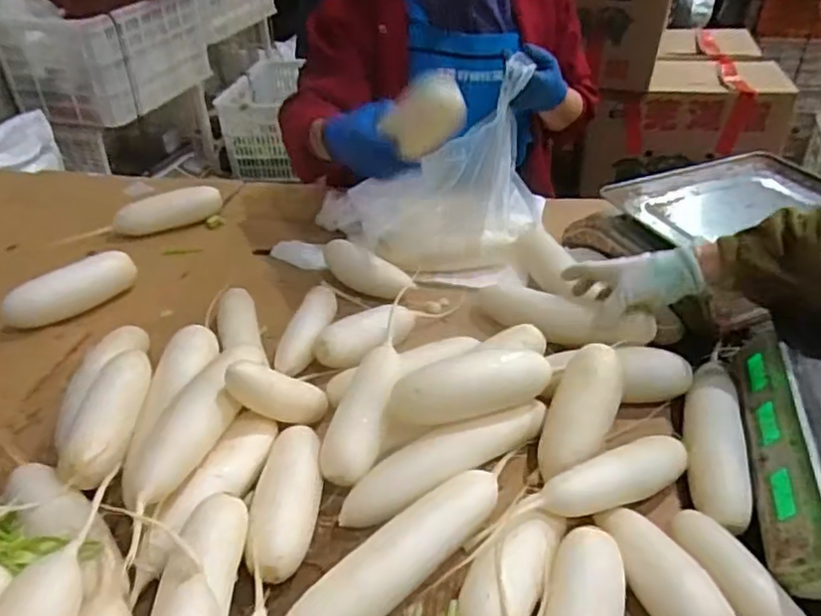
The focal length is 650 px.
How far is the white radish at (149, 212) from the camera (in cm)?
119.0
